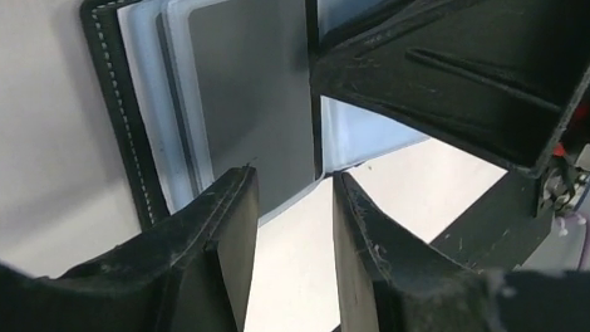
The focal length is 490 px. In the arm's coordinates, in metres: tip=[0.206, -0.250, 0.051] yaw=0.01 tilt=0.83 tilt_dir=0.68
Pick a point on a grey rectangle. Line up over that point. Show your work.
Grey rectangle: pixel (247, 39)
Spot straight below the gripper: (231, 138)
Offset right in the picture ≈ 0.008 m
Offset up in the picture ≈ 0.034 m
Picture right, in the arm's axes = (cos(yaw), sin(yaw)) = (cos(0.01), sin(0.01)) = (1.000, 0.010)
Picture up, in the arm's axes = (-sin(yaw), cos(yaw)) = (-0.010, 1.000)
Move = offset right × picture right + offset up × picture up = 0.008 × (1.000, 0.010) + 0.034 × (-0.010, 1.000) = (0.008, 0.034) m
Goal = tip + move = (0.206, -0.250) + (0.008, 0.034) = (0.214, -0.216) m
Distance to move = √(0.008² + 0.034²) = 0.035 m
Lined up before the move (within 0.02 m)? 0.035 ≥ 0.02, so no
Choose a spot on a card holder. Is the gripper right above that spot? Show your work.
Card holder: pixel (197, 93)
Spot straight below the gripper: (231, 138)
Offset right in the picture ≈ -0.012 m
Offset up in the picture ≈ 0.019 m
Picture right, in the arm's axes = (cos(yaw), sin(yaw)) = (cos(0.01), sin(0.01)) = (1.000, 0.010)
Picture up, in the arm's axes = (-sin(yaw), cos(yaw)) = (-0.010, 1.000)
Move = offset right × picture right + offset up × picture up = -0.012 × (1.000, 0.010) + 0.019 × (-0.010, 1.000) = (-0.012, 0.019) m
Goal = tip + move = (0.206, -0.250) + (-0.012, 0.019) = (0.194, -0.231) m
Distance to move = √((-0.012)² + 0.019²) = 0.022 m
Lined up (within 0.02 m)? 0.022 ≥ 0.02, so no
